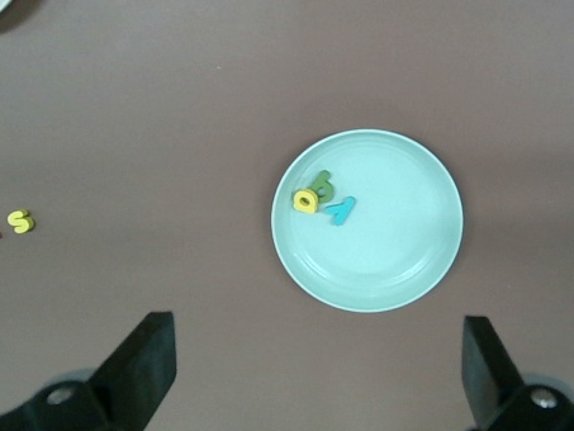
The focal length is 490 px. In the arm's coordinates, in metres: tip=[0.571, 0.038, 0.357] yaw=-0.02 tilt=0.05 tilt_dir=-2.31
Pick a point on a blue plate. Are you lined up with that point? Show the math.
Blue plate: pixel (373, 263)
Where the gripper would land: (352, 153)
Error right in the picture ≈ 0.021 m
Error up in the picture ≈ -0.124 m
Picture right, in the arm's axes = (cos(yaw), sin(yaw)) = (cos(-0.02), sin(-0.02)) = (1.000, -0.020)
Picture up, in the arm's axes = (-sin(yaw), cos(yaw)) = (0.020, 1.000)
Move = error right × picture right + error up × picture up = 0.021 × (1.000, -0.020) + (-0.124) × (0.020, 1.000) = (0.019, -0.124) m
Target = tip + move = (0.571, 0.038) + (0.019, -0.124) = (0.590, -0.086) m
Length of the move = √(0.019² + (-0.124)²) = 0.125 m
Lined up (within 0.02 m)? 0.125 ≥ 0.02, so no
